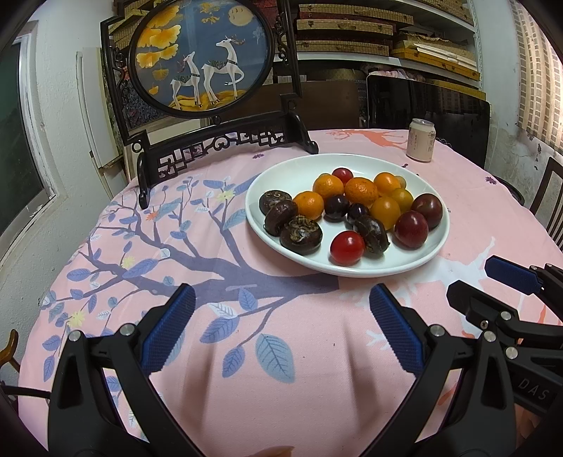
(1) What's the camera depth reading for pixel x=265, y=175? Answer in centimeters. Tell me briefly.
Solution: I'd estimate 30.2 cm.
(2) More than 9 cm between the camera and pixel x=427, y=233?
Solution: Yes.
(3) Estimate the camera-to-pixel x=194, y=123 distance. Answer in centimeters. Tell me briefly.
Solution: Approximately 103.2 cm.
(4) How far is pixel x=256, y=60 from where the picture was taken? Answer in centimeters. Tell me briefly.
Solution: I'd say 36.3 cm.
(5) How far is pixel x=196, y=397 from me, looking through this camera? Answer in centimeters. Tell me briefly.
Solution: That's 11.4 cm.
